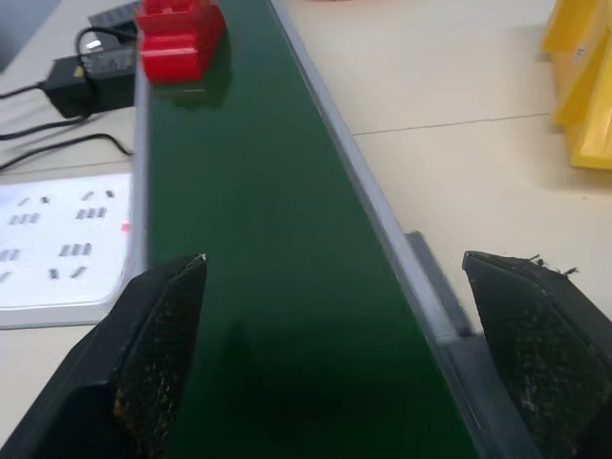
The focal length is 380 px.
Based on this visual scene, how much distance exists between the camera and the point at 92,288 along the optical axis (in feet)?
0.598

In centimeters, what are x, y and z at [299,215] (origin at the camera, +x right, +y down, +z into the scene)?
(-0.2, -0.6, 13.8)

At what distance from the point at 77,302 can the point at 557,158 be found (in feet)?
0.909

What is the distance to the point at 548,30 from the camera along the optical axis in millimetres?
270

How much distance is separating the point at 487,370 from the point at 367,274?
0.140 ft

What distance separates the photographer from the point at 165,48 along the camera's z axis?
0.675ft

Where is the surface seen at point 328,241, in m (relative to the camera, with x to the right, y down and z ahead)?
(0.008, 0.004, 0.130)

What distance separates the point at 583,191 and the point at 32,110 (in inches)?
17.20

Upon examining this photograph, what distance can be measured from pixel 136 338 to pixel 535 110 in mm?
284

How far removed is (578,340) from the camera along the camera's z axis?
0.060 m

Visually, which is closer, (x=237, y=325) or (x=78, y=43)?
(x=237, y=325)

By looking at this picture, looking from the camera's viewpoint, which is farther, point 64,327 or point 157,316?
point 64,327

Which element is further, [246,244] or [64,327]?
[64,327]

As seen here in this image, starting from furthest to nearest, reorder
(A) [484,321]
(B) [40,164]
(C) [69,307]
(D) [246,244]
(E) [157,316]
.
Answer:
(B) [40,164]
(C) [69,307]
(D) [246,244]
(A) [484,321]
(E) [157,316]

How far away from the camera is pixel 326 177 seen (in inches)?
5.91

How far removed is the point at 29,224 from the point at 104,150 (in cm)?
9.9

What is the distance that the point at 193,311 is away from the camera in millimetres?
87

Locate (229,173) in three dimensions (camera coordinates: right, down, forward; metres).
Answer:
(-0.031, -0.024, 0.156)

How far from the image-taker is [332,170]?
5.99 inches

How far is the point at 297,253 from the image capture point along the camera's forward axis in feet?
0.419

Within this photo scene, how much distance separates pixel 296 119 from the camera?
0.176m

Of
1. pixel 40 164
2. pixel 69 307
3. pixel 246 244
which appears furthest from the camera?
pixel 40 164
